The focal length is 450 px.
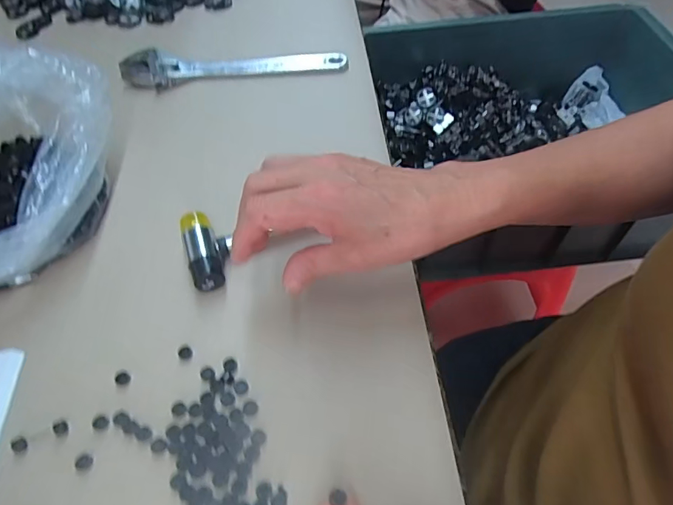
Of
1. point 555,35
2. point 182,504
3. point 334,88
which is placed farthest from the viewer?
point 555,35

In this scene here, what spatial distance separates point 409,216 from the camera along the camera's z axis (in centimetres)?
25.6

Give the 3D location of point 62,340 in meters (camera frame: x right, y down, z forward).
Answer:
(-0.193, 0.062, 0.321)

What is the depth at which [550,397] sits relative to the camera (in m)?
0.270

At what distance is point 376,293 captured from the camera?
0.326 meters

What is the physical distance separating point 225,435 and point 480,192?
0.695ft

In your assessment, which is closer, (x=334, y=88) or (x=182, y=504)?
(x=182, y=504)

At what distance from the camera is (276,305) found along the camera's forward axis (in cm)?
32.0

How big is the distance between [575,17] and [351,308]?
0.632 m

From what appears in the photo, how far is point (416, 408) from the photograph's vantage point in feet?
0.939

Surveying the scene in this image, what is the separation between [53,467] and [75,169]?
0.204 meters

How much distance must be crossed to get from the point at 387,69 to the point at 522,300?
49.3cm

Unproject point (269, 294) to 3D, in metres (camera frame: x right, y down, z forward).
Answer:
(-0.048, 0.030, 0.328)

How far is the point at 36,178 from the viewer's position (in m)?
0.327

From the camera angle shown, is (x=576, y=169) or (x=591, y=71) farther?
(x=591, y=71)

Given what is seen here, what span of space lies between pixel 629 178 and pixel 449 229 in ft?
0.468

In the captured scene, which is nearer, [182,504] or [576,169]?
[182,504]

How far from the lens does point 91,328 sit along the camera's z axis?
1.076 feet

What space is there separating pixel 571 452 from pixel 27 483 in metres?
0.306

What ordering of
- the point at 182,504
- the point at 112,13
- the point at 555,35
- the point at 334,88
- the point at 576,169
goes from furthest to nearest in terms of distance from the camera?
1. the point at 555,35
2. the point at 112,13
3. the point at 334,88
4. the point at 576,169
5. the point at 182,504

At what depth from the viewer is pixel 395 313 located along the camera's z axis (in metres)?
0.319

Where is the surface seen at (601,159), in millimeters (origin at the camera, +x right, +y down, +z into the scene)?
(178, -62, 306)

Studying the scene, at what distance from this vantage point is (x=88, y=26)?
570 mm
